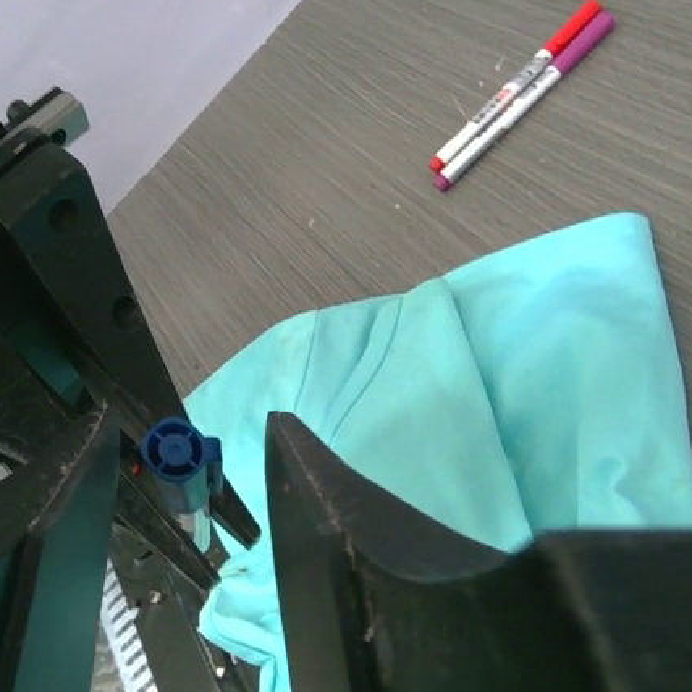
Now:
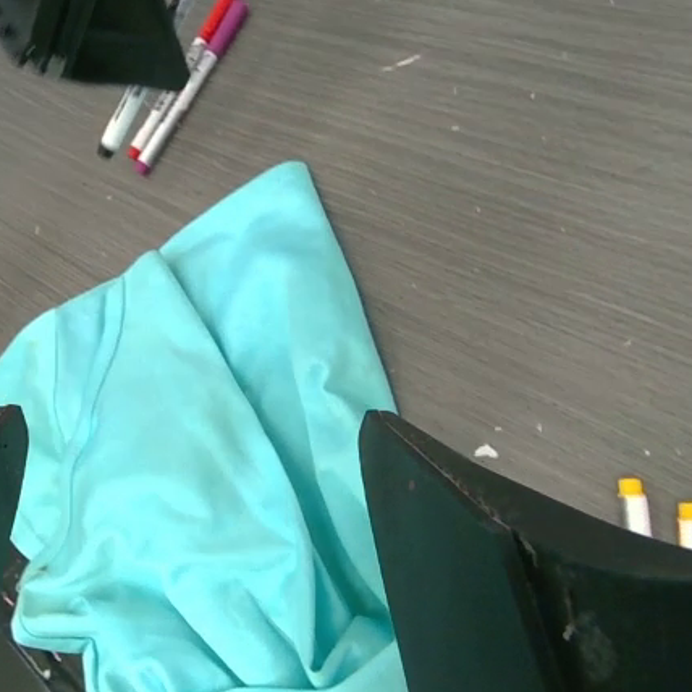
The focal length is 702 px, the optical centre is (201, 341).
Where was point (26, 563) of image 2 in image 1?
[226, 559]
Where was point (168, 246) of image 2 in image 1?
[455, 275]
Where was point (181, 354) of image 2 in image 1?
[446, 396]
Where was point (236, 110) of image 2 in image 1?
[571, 139]
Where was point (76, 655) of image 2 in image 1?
[254, 667]
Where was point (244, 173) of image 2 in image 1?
[565, 213]
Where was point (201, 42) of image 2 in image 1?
[546, 55]
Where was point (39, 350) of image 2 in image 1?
[290, 349]
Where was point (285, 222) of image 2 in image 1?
[606, 282]
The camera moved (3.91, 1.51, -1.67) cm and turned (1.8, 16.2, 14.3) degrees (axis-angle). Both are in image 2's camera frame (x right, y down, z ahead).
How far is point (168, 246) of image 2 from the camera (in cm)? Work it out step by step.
Same point in image 1: (455, 275)
Lens distortion: small
Corrected for the turn = (455, 275) rotated by (-1.8, -16.2, -14.3) degrees = (228, 267)
Shift in x = 228 - 168 = 60 px
Pixels from centre = 228 - 201 = 27 px
Depth = (focal length × move right - pixels from centre × move ahead) / shift = (702 × 3.91 - 27 × (-1.67)) / 60 = (2744.82 - (-45.09)) / 60 = 2789.91 / 60 = 46.5 cm
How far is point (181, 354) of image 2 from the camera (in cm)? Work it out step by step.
Same point in image 1: (446, 396)
Lens distortion: small
Corrected for the turn = (446, 396) rotated by (-1.8, -16.2, -14.3) degrees = (249, 379)
Shift in x = 249 - 181 = 68 px
Pixels from centre = 249 - 201 = 48 px
Depth = (focal length × move right - pixels from centre × move ahead) / shift = (702 × 3.91 - 48 × (-1.67)) / 68 = (2744.82 - (-80.16)) / 68 = 2824.98 / 68 = 41.5 cm
